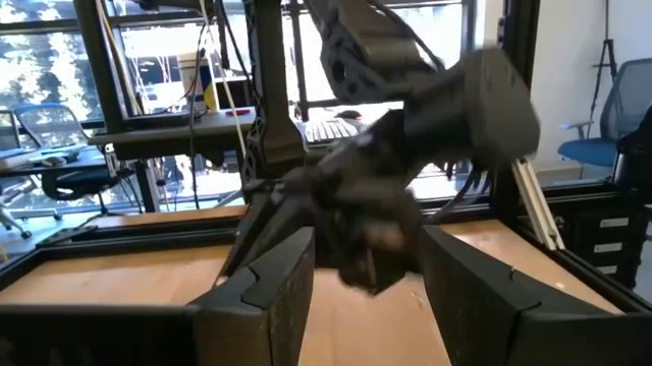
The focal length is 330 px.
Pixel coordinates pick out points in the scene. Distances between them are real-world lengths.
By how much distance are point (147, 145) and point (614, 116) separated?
111.76 inches

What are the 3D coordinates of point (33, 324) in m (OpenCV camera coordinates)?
(-0.032, 0.015, 0.035)

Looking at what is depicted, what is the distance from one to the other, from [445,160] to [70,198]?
2.88 m

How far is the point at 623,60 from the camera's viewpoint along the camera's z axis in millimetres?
2522

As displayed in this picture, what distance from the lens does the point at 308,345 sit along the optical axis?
0.30 m

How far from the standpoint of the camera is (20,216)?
9.952ft

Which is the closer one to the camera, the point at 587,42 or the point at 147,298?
the point at 147,298

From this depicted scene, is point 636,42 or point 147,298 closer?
point 147,298

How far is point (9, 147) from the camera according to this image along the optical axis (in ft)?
7.44

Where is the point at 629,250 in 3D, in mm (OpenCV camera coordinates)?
(482, 103, 524)

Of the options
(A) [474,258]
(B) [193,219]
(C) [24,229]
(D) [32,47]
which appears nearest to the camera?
(A) [474,258]

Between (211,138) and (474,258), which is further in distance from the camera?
(211,138)

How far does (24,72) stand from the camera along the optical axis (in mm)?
2499

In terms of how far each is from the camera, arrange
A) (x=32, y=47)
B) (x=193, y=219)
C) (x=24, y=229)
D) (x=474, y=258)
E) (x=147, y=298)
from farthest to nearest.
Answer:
1. (x=24, y=229)
2. (x=32, y=47)
3. (x=193, y=219)
4. (x=147, y=298)
5. (x=474, y=258)

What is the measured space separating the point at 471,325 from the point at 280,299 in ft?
0.14

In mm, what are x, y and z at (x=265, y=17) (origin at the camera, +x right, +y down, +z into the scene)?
(-75, -200, 388)

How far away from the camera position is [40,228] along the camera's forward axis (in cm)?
288.7

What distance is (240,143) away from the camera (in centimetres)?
81.0

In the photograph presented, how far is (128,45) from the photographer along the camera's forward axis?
8.164 ft

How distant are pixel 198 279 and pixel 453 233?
0.36 meters

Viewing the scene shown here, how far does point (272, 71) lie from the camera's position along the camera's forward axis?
0.41 m

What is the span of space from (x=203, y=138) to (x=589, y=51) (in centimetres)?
303.4

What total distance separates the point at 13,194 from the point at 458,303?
400.3 centimetres
